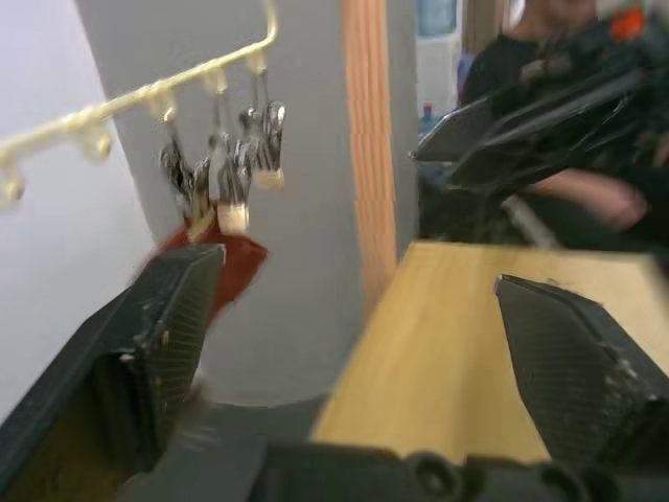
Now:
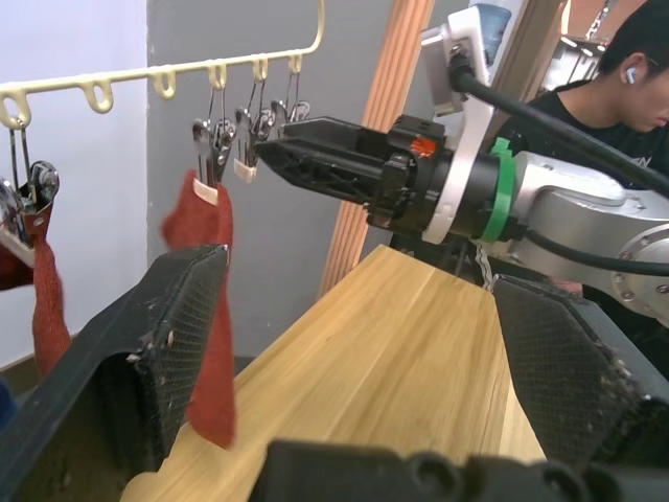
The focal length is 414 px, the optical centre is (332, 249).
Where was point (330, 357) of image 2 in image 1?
[403, 384]
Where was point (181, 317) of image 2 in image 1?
on the gripper
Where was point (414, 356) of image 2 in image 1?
[495, 352]
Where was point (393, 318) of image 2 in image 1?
[456, 317]
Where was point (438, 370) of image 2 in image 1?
hidden
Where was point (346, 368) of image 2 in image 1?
[425, 391]
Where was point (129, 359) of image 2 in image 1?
on the gripper
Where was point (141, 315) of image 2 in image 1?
on the gripper
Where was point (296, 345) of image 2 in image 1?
[361, 383]
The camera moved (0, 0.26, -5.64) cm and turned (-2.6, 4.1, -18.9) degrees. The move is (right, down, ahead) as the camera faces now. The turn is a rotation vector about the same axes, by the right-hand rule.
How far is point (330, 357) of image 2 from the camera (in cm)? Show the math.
Same point in image 1: (403, 384)
Lens distortion: small
Corrected for the turn = (403, 384) rotated by (2.6, -4.1, 18.9) degrees = (329, 374)
Disparity in y = 374 - 357 = 17 px
Pixels from centre = 374 - 249 = 125 px
Depth = (focal length * move down - pixels from centre * move ahead) / disparity = (414 * 0.26 - 125 * (-5.64)) / 17 = (107.64 - (-705)) / 17 = 812.64 / 17 = 47.8 cm
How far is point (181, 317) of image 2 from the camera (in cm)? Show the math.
Same point in image 1: it moves with the camera, so can't triangulate
Depth by eye: about 7.2 cm
